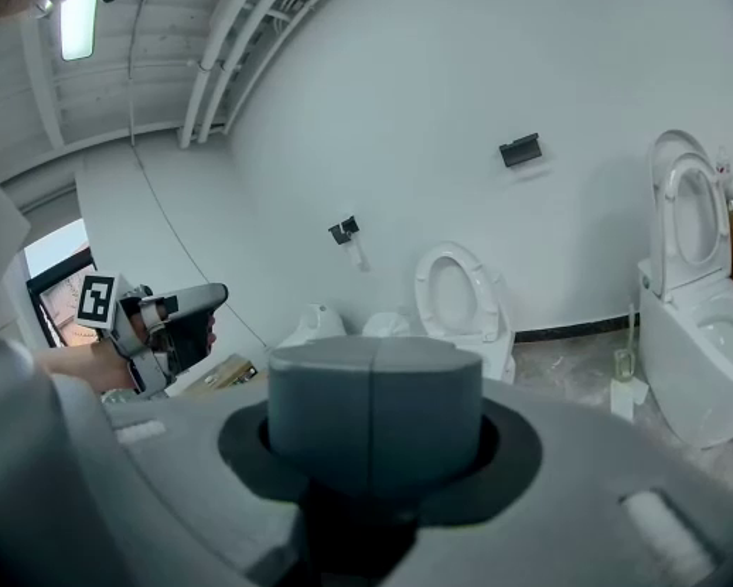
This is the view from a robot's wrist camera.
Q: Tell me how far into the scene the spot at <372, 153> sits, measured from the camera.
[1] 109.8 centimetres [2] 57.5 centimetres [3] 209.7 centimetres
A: [1] 109.8 centimetres
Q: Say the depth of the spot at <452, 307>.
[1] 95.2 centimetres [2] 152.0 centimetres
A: [1] 95.2 centimetres
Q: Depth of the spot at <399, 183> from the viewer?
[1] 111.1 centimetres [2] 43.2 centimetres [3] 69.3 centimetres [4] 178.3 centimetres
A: [1] 111.1 centimetres
